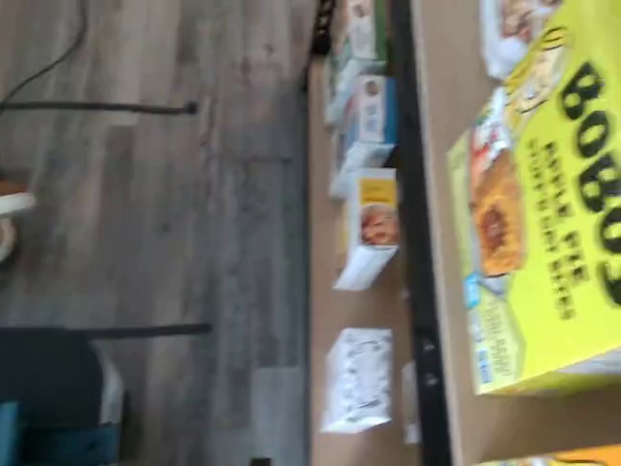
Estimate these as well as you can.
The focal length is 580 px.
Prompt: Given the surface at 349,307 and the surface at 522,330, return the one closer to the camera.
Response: the surface at 522,330

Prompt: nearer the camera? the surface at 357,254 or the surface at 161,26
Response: the surface at 357,254

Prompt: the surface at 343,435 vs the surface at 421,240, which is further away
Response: the surface at 343,435

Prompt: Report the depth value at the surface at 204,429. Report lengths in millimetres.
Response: 986 mm

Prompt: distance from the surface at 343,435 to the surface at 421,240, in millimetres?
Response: 628 mm

